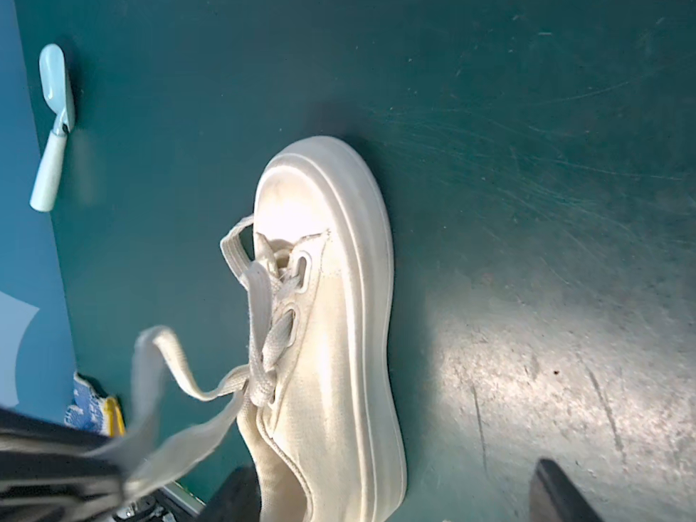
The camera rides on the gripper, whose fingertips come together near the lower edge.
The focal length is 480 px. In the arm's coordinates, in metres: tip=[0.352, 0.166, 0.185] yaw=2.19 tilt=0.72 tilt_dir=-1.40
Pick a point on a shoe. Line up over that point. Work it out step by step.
Shoe: at (311, 405)
Spot straight below the gripper: (603, 272)
Error right in the picture ~ -0.137 m
Error up in the picture ~ -0.085 m
Picture right, in the arm's axes = (cos(yaw), sin(yaw)) = (cos(2.19), sin(2.19)) = (-0.580, 0.814)
Picture up, in the arm's axes = (-sin(yaw), cos(yaw)) = (-0.814, -0.580)
Move = error right * picture right + error up * picture up = -0.137 * (-0.580, 0.814) + (-0.085) * (-0.814, -0.580) = (0.149, -0.062) m
Goal = tip + move = (0.352, 0.166) + (0.149, -0.062) = (0.501, 0.104) m
Length of the move = sqrt(0.149**2 + (-0.062)**2) = 0.161 m
Lined up to begin with (within 0.02 m)? 0.161 >= 0.02, so no
